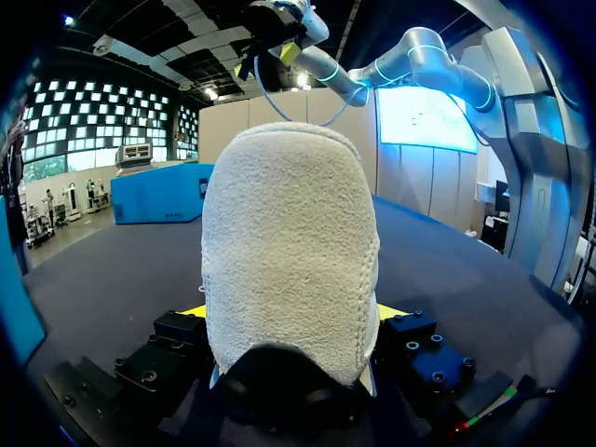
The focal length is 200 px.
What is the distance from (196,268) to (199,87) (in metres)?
7.636

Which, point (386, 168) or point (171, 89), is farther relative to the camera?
point (171, 89)

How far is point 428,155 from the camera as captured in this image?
188.3cm

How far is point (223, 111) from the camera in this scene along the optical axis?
7.143 ft

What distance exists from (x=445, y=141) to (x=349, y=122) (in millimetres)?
1098

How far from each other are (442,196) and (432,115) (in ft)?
3.578

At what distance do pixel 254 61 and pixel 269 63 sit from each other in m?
6.374

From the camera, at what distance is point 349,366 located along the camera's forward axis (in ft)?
0.162

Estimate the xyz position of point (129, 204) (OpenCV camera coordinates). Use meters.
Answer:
(-0.463, -0.066, 0.400)

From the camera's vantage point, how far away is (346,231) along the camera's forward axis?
0.056 meters

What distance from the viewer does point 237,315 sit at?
53 millimetres

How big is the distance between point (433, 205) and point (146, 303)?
272.8 centimetres

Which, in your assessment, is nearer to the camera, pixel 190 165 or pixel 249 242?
pixel 249 242

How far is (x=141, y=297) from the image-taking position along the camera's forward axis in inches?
5.79

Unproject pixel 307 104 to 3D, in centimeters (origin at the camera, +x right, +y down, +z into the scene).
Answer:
(13.4, -145.2, 199.4)

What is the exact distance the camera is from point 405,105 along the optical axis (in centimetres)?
146.8

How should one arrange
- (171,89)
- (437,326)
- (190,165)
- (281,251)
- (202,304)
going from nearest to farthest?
(281,251)
(437,326)
(202,304)
(190,165)
(171,89)

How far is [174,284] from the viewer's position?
180 millimetres

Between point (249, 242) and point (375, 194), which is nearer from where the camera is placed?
point (249, 242)

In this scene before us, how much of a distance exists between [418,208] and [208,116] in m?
3.059

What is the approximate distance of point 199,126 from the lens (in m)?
2.283

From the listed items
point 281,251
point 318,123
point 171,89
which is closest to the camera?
point 281,251

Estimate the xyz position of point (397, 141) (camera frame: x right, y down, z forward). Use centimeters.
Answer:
(102.2, -88.3, 167.1)
